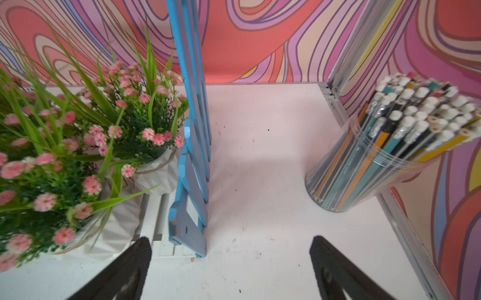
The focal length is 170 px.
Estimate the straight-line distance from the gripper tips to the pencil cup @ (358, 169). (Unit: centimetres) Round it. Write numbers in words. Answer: Eighteen centimetres
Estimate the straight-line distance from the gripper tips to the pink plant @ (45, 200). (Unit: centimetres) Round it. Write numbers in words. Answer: Fourteen centimetres
